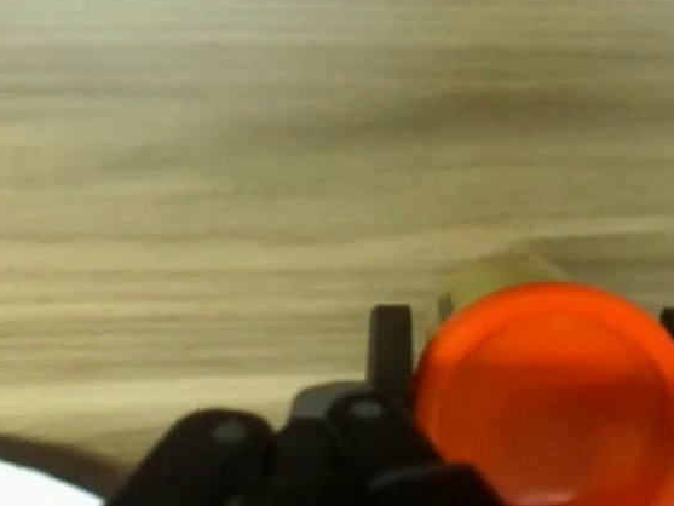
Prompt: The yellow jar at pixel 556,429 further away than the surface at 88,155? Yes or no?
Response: No

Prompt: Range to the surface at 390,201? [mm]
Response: ~230 millimetres

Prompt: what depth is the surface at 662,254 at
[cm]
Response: ~22.7 centimetres

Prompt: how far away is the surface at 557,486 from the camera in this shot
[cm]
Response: ~15.1 centimetres

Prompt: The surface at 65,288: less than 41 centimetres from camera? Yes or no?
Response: Yes

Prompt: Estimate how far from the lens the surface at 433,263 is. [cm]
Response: ~23.5 centimetres

